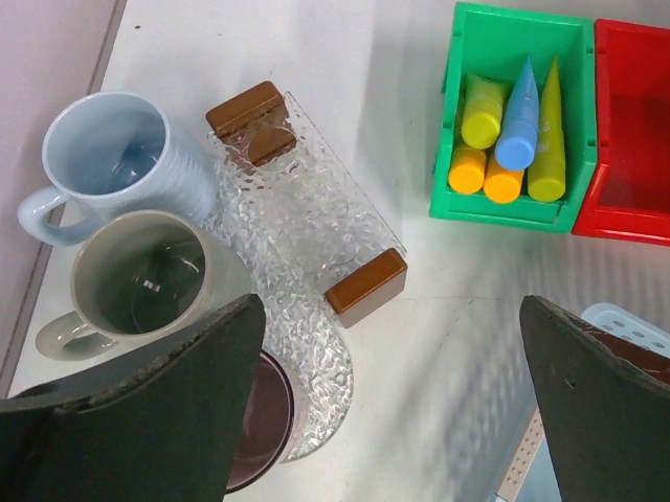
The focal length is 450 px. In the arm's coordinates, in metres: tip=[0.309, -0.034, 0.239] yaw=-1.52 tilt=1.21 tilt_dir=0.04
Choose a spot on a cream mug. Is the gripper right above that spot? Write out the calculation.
Cream mug: at (159, 274)
Going straight down, the gripper lands at: (389, 369)
Gap right in the image ≈ -0.192 m
Gap up in the image ≈ 0.076 m
Image right, in the arm's axes = (cos(yaw), sin(yaw)) = (cos(-1.52), sin(-1.52)) = (0.051, -0.999)
Image up, in the arm's axes = (-sin(yaw), cos(yaw)) = (0.999, 0.051)
Move = gap right × image right + gap up × image up = -0.192 × (0.051, -0.999) + 0.076 × (0.999, 0.051) = (0.066, 0.196) m
New position = tip + move = (0.309, -0.034) + (0.066, 0.196) = (0.375, 0.162) m
Length of the move = √(0.066² + 0.196²) = 0.207 m
Lined up (within 0.02 m)? 0.207 ≥ 0.02, so no
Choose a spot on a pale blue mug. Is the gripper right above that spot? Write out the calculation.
Pale blue mug: at (123, 161)
Going straight down, the gripper lands at: (389, 369)
Gap right in the image ≈ -0.234 m
Gap up in the image ≈ 0.175 m
Image right, in the arm's axes = (cos(yaw), sin(yaw)) = (cos(-1.52), sin(-1.52)) = (0.051, -0.999)
Image up, in the arm's axes = (-sin(yaw), cos(yaw)) = (0.999, 0.051)
Move = gap right × image right + gap up × image up = -0.234 × (0.051, -0.999) + 0.175 × (0.999, 0.051) = (0.163, 0.243) m
New position = tip + move = (0.309, -0.034) + (0.163, 0.243) = (0.472, 0.209) m
Length of the move = √(0.163² + 0.243²) = 0.293 m
Lined up (within 0.02 m)? 0.293 ≥ 0.02, so no
